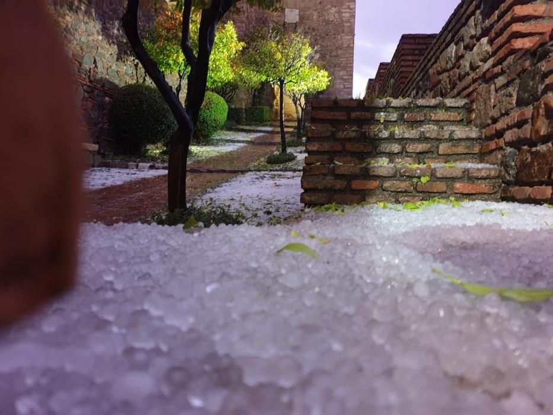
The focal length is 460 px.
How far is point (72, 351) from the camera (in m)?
0.843
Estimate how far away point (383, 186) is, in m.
2.084
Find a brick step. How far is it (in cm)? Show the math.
Pixel: (399, 184)
Edge pixels: (303, 185), (500, 182)
Apparent span = sqrt((500 - 303)^2 + (185 - 182)^2) = 197 px
Real span: about 88.3 cm
Distance = focal length * real span / apparent span = 460 * 88.3 / 197 = 206.2 cm
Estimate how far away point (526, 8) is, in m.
1.883
